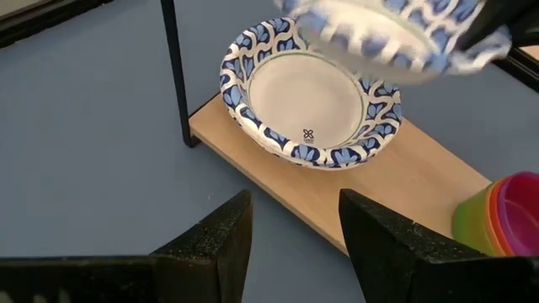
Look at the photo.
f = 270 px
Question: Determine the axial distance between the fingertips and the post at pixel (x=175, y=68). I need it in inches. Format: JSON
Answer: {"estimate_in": 5.1}

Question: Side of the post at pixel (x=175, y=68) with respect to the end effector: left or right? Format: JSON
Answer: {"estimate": "left"}

